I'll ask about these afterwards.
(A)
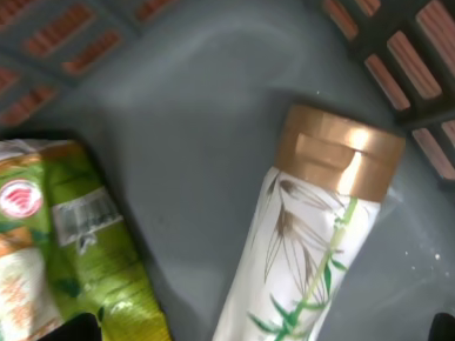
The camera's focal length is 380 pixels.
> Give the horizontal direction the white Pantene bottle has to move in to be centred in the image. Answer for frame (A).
Left
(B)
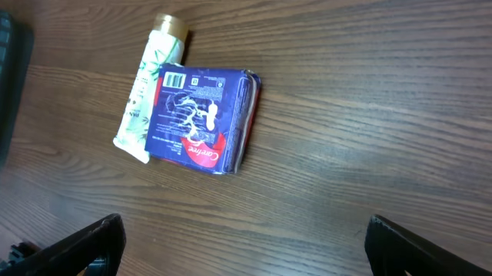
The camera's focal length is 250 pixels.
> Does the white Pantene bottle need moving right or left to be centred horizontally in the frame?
Right
